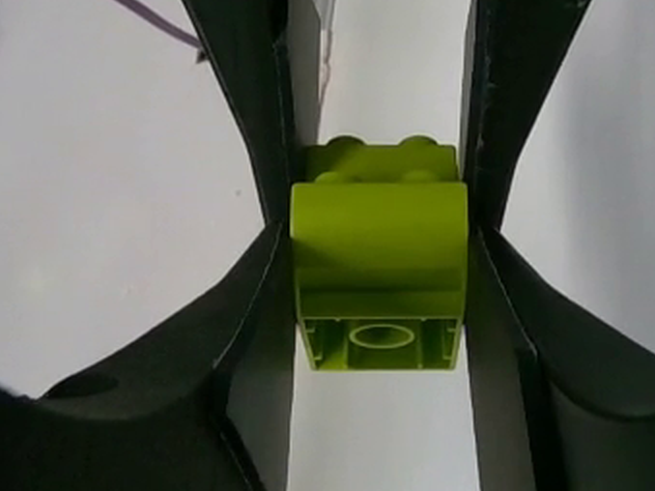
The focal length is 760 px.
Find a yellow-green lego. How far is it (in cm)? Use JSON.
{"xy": [379, 211], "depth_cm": 13.8}
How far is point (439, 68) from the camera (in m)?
0.446
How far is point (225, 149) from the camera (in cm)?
52.6
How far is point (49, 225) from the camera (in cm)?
62.4
